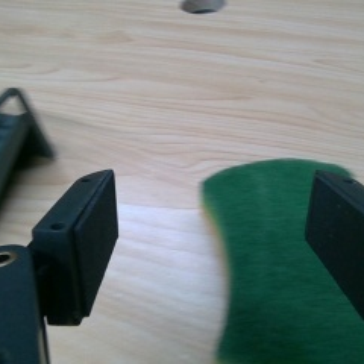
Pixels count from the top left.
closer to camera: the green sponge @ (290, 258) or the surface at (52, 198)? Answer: The green sponge @ (290, 258).
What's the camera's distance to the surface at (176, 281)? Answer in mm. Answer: Around 167 millimetres.
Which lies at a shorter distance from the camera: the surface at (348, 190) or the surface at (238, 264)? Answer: The surface at (348, 190).
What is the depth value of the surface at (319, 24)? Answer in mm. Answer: Around 311 millimetres.
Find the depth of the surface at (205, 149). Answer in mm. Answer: Around 221 millimetres.
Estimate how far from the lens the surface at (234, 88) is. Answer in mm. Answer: Around 259 millimetres.
